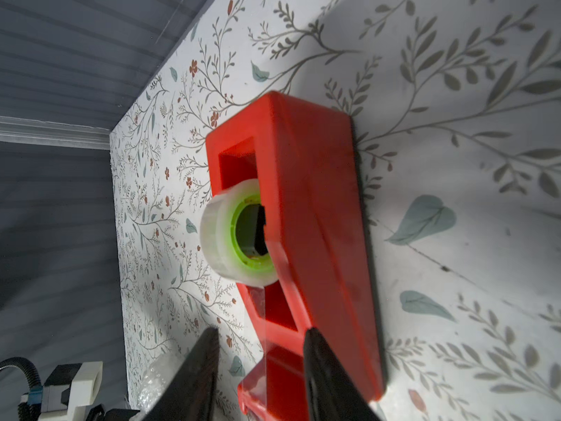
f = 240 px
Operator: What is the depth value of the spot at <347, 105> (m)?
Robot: About 0.141 meters.
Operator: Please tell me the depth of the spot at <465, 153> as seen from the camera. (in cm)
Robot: About 10.7 centimeters.
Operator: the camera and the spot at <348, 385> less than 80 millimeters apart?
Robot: Yes.
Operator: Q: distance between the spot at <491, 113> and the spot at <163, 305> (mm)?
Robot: About 442 millimeters.
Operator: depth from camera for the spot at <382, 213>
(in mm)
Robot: About 132 millimeters.
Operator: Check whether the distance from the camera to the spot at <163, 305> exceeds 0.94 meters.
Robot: No.
